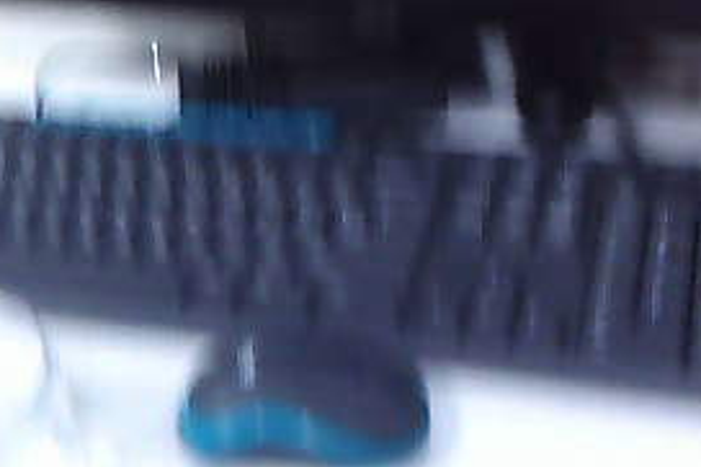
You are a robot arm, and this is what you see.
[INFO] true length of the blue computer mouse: 89 mm
